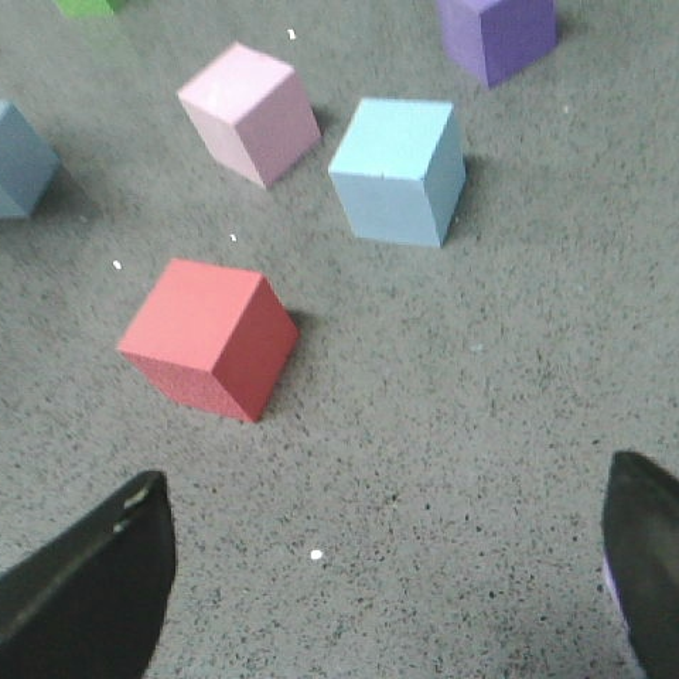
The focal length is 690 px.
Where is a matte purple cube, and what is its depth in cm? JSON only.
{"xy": [491, 36], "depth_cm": 47.0}
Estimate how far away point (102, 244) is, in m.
0.51
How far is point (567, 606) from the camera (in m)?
0.31
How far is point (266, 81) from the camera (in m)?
0.46
